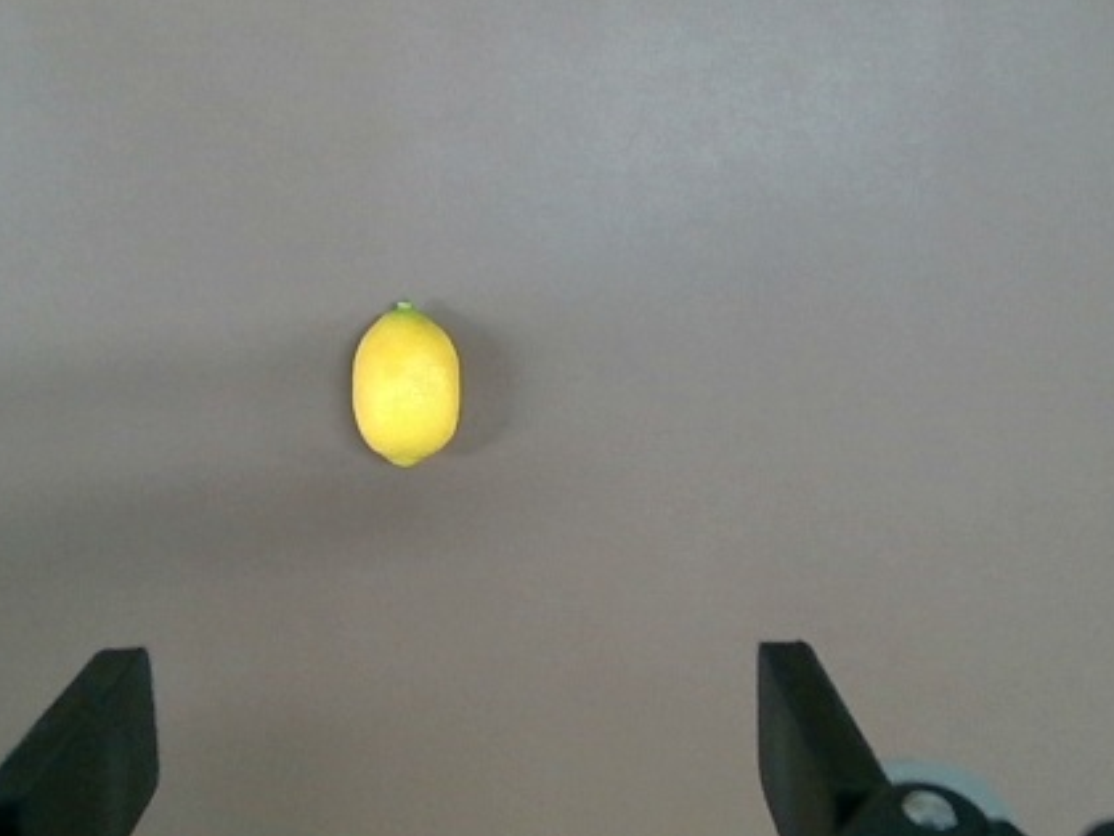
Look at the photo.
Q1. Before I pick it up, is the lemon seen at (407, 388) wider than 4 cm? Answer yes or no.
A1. yes

